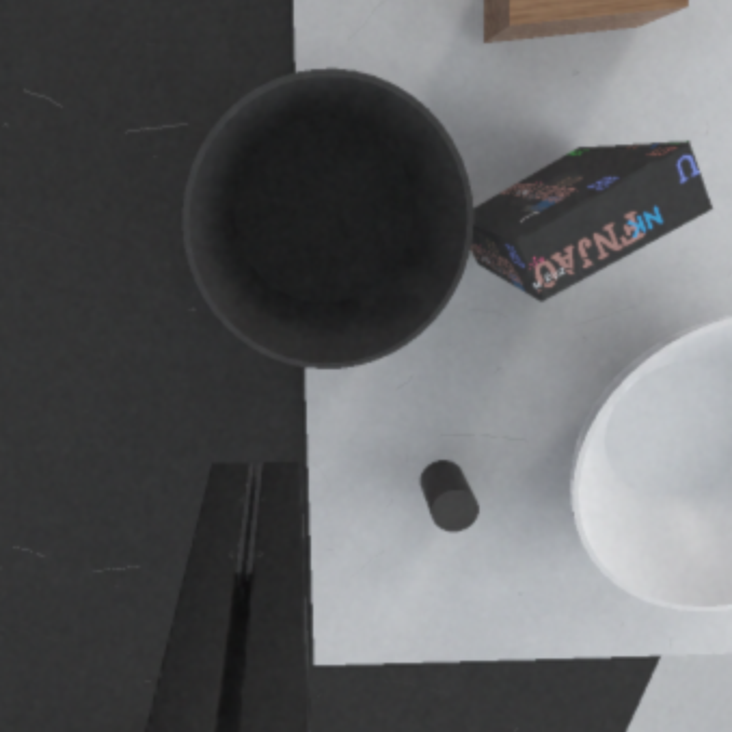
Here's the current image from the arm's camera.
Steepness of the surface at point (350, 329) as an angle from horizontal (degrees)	84
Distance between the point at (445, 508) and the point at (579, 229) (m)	0.134
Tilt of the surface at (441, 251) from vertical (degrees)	4
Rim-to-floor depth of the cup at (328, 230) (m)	0.066
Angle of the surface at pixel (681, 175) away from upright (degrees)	90
